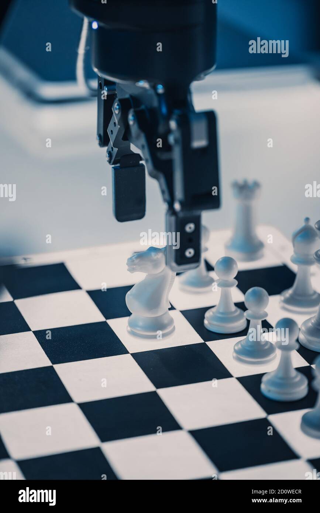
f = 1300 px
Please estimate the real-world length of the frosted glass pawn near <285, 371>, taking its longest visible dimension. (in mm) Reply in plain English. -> It measures roughly 48 mm.
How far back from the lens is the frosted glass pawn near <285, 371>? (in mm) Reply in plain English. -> 749 mm.
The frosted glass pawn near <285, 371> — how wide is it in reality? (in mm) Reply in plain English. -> Close to 24 mm.
